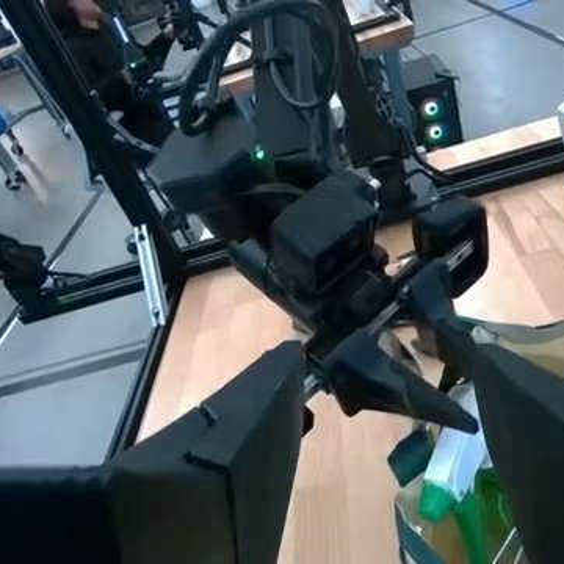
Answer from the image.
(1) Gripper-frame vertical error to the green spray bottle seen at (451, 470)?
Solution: down: 12.4 cm
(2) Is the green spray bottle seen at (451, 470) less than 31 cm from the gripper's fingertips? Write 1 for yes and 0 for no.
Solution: 1
